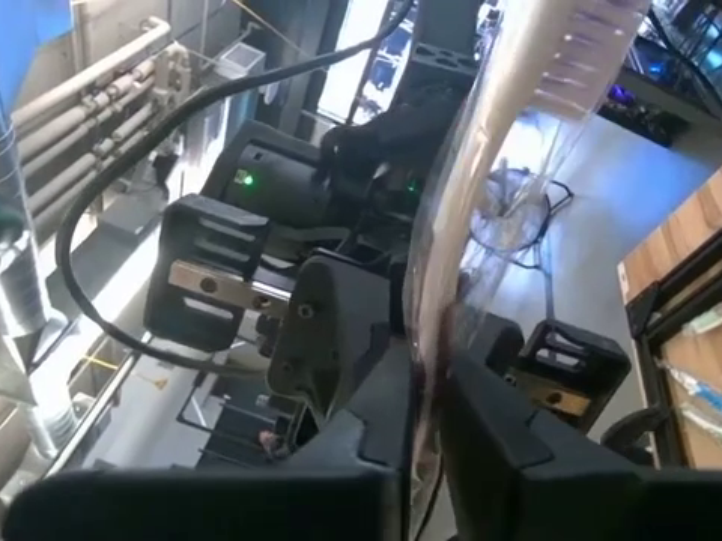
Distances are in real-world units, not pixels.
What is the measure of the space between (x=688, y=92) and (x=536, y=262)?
168.7cm

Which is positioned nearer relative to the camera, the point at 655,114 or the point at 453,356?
the point at 453,356

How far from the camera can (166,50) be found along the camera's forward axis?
3680 millimetres

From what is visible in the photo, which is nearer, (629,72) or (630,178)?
(629,72)

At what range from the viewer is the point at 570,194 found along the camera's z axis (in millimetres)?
3133

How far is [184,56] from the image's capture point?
378.4cm

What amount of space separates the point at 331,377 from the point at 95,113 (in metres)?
3.709

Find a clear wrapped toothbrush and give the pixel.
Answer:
[506,166]

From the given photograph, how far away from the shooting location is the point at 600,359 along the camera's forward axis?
183mm

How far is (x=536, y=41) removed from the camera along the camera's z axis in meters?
0.077

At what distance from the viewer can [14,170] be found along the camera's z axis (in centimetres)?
210.8

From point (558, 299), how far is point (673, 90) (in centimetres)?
136.9

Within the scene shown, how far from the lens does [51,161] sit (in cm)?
307.1

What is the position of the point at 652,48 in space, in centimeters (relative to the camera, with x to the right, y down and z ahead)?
(136.8, -104.3, 220.9)

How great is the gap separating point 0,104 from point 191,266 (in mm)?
2241

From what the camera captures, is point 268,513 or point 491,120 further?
point 491,120

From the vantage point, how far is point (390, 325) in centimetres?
14.9

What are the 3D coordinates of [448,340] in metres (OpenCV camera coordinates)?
(0.017, 0.013, 0.092)
